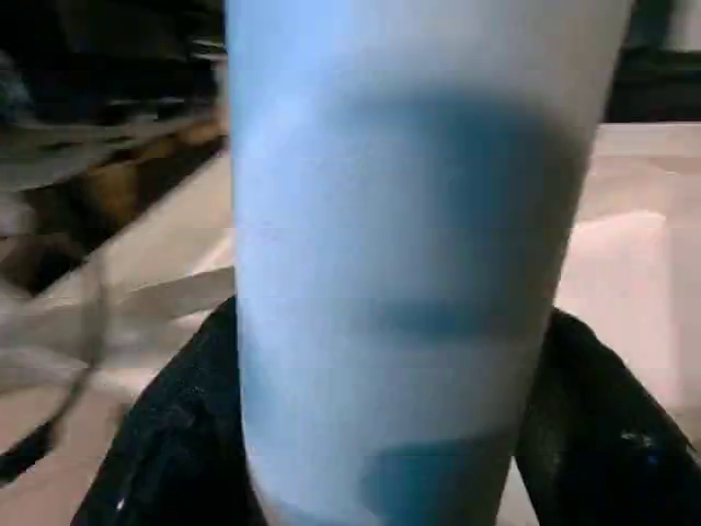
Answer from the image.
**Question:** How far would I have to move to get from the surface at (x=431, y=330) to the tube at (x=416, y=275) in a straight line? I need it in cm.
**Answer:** 0.8 centimetres

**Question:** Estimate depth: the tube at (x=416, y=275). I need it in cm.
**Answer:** 5.3 centimetres

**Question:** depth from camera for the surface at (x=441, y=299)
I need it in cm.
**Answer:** 5.5 centimetres

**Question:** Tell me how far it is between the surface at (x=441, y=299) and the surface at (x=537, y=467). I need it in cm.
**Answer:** 4.0 centimetres

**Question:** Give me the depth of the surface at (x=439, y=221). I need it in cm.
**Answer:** 5.1 centimetres

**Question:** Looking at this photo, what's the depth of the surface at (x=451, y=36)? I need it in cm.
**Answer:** 4.4 centimetres

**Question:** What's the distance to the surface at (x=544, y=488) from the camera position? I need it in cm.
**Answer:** 7.1 centimetres

